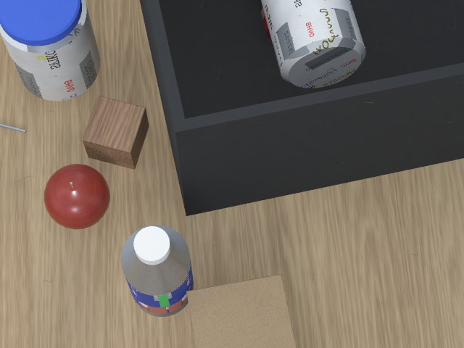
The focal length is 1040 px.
* **real distance the bottle at (x=157, y=270) to the surface at (x=224, y=64):** 11.3 in
* **lens-to-bottle at (x=157, y=270) distance:** 34.6 in
* **the cube at (x=116, y=132) depth from viewpoint:** 39.6 in
